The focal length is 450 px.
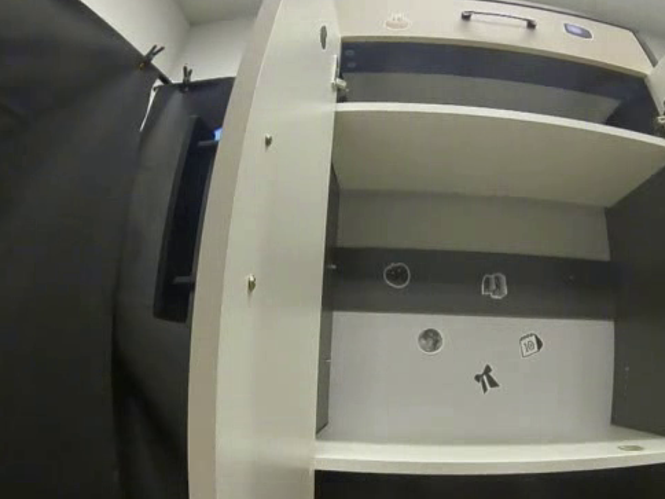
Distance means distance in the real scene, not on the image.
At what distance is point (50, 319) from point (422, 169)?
2.573ft

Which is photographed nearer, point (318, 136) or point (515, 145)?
point (318, 136)

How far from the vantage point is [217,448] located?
0.166 m

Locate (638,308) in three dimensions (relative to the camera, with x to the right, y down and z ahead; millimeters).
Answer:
(486, 80, 574)

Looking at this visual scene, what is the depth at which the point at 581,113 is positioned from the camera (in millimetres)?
696

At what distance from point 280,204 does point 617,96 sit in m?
0.682

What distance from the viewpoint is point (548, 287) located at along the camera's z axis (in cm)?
69.9

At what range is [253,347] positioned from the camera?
0.227 metres

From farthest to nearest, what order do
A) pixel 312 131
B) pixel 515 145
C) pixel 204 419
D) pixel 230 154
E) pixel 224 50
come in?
pixel 224 50 → pixel 515 145 → pixel 312 131 → pixel 230 154 → pixel 204 419

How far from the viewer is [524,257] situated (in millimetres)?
716

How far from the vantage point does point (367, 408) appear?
2.276ft

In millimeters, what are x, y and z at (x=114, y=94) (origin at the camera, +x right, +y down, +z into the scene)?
(-588, -518, 1039)

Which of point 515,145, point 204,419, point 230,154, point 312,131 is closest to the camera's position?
point 204,419

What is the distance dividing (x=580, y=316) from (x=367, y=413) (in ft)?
1.401

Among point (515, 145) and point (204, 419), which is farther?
point (515, 145)

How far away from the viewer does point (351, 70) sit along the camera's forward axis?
27.37 inches

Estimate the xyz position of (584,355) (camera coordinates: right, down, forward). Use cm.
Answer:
(44.6, 19.2, 66.2)

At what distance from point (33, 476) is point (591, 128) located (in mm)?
1160

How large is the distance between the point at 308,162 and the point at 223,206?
0.655 feet

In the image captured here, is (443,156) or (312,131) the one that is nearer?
(312,131)

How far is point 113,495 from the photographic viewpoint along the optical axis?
752 millimetres

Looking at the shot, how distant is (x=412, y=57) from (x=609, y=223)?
481 mm

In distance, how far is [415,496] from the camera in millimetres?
571
